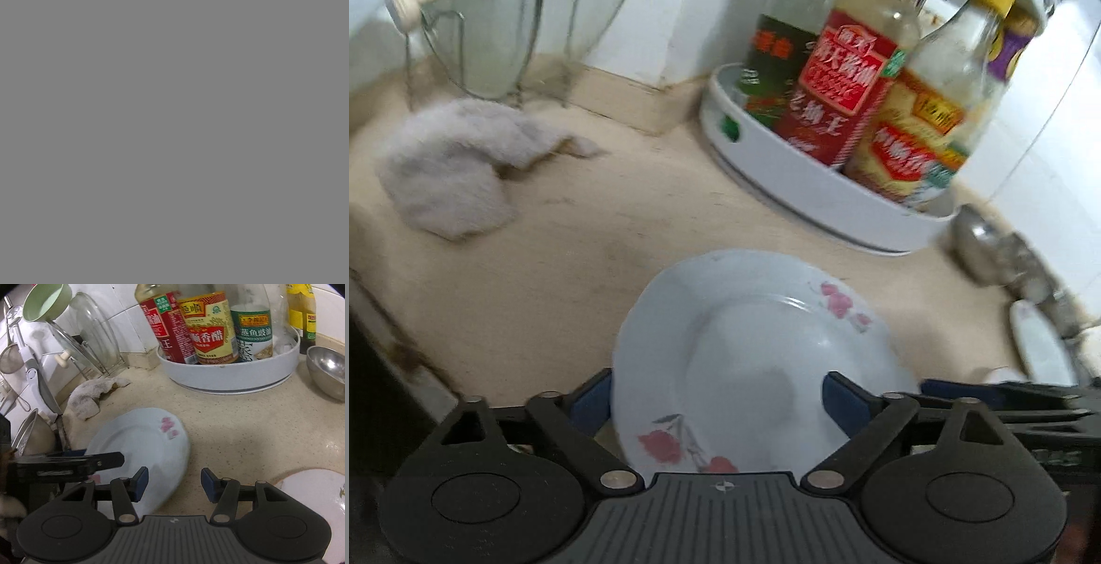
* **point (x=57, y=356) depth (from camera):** 33.9 centimeters.
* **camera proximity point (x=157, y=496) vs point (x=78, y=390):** Point (x=157, y=496).
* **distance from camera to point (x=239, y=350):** 20.1 centimeters.
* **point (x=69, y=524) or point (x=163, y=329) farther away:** Point (x=163, y=329).
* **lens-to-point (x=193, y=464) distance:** 18.3 centimeters.
